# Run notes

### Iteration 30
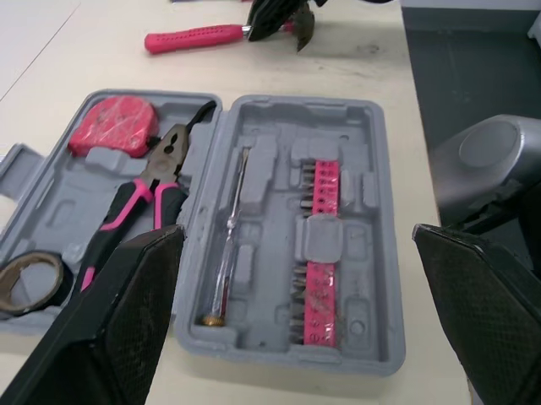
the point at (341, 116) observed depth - 266 mm
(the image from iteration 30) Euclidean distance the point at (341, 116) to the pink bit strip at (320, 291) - 146 mm
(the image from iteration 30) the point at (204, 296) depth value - 190 mm

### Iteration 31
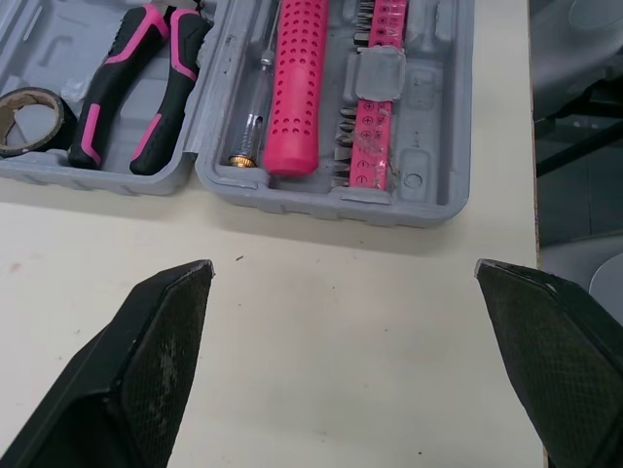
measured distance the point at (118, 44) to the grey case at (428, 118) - 166 mm
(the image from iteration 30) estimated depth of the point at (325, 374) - 179 mm
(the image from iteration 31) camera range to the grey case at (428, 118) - 190 mm

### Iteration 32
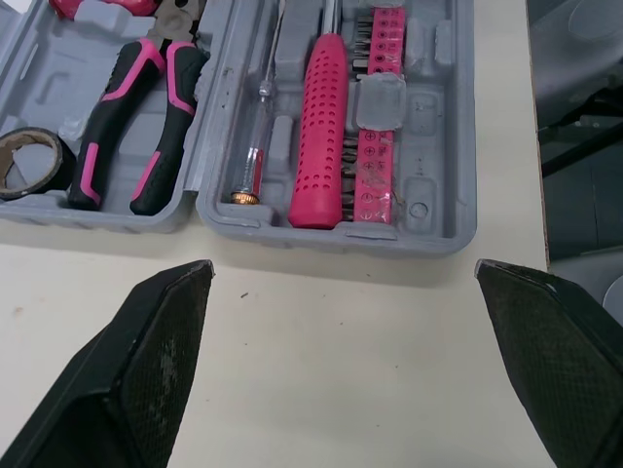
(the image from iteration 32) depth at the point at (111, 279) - 185 mm
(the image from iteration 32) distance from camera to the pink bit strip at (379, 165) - 173 mm
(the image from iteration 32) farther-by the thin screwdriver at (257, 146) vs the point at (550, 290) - 114 mm
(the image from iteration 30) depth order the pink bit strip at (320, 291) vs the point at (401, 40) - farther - the point at (401, 40)
